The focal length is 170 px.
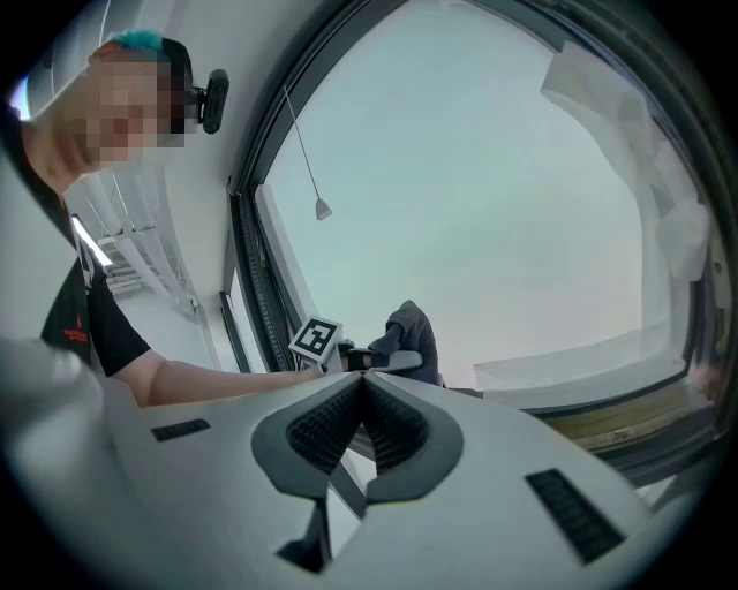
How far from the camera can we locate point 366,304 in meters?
0.39

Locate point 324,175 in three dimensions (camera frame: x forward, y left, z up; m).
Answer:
(0.376, 0.109, 0.284)

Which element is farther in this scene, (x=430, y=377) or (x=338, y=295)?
(x=338, y=295)

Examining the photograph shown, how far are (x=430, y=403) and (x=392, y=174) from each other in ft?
1.15

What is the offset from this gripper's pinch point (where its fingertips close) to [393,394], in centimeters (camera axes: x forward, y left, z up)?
(-3.0, -1.9, 0.3)

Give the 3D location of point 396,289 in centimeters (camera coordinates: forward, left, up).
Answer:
(34.0, -5.3, 0.3)

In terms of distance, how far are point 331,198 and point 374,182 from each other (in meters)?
0.12

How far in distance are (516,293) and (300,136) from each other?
0.64 meters

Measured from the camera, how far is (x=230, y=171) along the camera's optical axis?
46.2cm

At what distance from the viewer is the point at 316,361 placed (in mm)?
225

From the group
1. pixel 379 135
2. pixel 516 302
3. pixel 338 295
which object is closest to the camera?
pixel 516 302

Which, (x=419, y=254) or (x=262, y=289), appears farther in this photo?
(x=262, y=289)

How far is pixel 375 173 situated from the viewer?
0.30 metres

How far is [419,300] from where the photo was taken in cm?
31.7

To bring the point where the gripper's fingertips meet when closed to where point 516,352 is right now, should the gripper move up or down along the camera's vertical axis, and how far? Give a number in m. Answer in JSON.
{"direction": "down", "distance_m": 0.046}

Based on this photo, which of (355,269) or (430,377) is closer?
(430,377)

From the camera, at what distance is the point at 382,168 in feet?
0.97

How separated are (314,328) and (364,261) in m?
0.18

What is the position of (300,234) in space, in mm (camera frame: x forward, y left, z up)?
(475, 200, 166)

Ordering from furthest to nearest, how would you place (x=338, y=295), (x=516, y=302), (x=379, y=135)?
1. (x=338, y=295)
2. (x=379, y=135)
3. (x=516, y=302)

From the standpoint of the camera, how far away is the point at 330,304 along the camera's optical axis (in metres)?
0.47

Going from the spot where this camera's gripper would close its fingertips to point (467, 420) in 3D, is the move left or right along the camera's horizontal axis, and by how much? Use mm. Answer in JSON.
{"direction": "right", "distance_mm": 46}

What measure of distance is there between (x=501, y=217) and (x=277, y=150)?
0.63 m

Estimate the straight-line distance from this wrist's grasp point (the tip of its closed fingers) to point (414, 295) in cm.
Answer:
23.7

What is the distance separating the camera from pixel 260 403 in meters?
0.06

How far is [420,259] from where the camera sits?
30.0cm

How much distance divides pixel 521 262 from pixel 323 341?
313 millimetres
